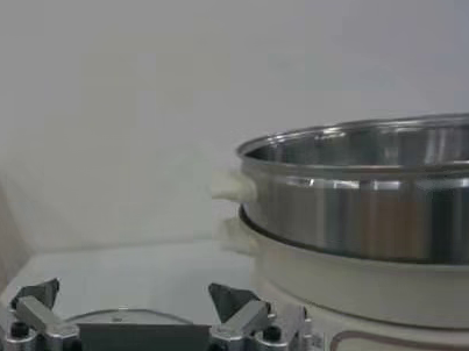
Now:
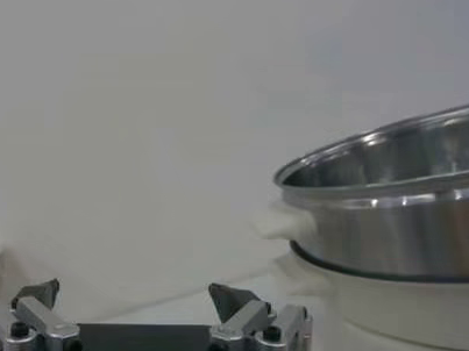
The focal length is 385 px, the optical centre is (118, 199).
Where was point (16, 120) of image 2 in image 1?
[22, 46]
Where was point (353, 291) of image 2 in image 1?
[279, 255]
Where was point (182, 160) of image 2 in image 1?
[173, 118]
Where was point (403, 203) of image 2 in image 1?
[333, 187]
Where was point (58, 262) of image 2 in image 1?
[38, 190]
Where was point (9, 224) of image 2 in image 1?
[0, 147]
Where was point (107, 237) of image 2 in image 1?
[89, 177]
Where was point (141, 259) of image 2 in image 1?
[117, 203]
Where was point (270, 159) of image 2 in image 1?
[256, 133]
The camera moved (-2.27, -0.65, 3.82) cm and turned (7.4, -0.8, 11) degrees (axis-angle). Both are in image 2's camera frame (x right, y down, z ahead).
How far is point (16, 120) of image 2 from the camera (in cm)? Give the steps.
Match in image 1: (22, 46)
Lens distortion: small
With the camera's turn undone = (22, 46) rotated by (-7.4, 0.8, -11) degrees = (10, 121)
Parallax in x = 10 − 16 = -6 px, too small to triangulate
Depth ≈ 70.8 cm
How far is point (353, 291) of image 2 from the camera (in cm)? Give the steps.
Match in image 1: (279, 255)
Lens distortion: small
With the camera's turn undone = (279, 255) rotated by (-7.4, 0.8, -11) degrees = (302, 274)
Parallax in x = 302 − 353 = -51 px
Pixels from centre = 302 − 118 = 184 px
Depth = (focal length × move right − pixels from centre × move ahead) ÷ parallax = (385 × (-2.27) − 184 × 3.82) ÷ (-51) = (-873.95 − 702.88) ÷ (-51) = -1576.83 ÷ (-51) = 30.9 cm
